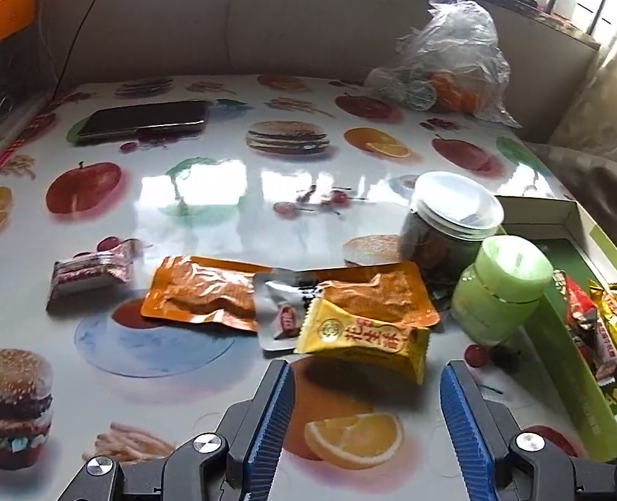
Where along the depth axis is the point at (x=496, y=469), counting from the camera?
About 2.5 in
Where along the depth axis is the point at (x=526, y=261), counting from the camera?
About 8.2 in
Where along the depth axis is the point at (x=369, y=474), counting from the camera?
About 6.7 in
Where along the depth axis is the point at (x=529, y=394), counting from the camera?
About 8.2 in
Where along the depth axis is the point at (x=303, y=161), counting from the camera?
About 14.8 in
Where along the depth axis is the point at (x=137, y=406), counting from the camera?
About 7.3 in
